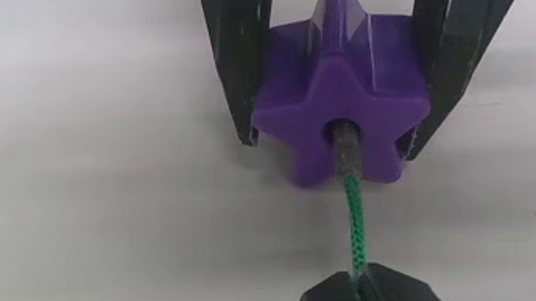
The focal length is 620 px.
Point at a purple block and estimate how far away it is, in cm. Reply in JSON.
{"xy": [340, 66], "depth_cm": 10.6}
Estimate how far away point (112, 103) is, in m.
0.146
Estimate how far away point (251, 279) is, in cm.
11.5
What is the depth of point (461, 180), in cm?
12.9
